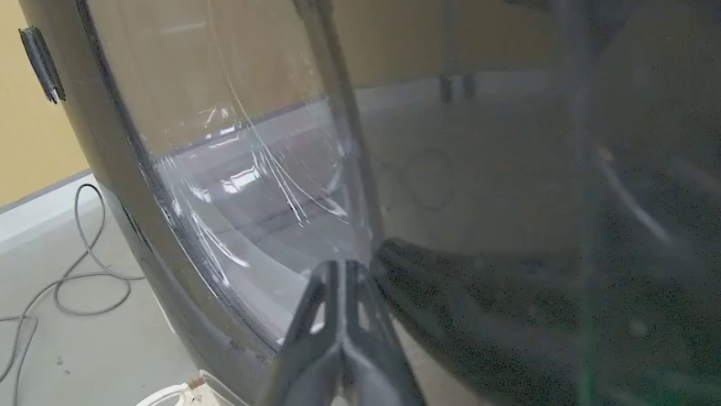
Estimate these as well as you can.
Question: Compare the depth of the point at x=30, y=386 and the point at x=59, y=188. Which is farther?
Answer: the point at x=59, y=188

Question: Say how far the point at x=59, y=188 is from the point at x=5, y=336.
Answer: ~16.6 inches

Question: Which object, the point at x=87, y=282 or the point at x=177, y=372, has more distance to the camera?
Answer: the point at x=87, y=282

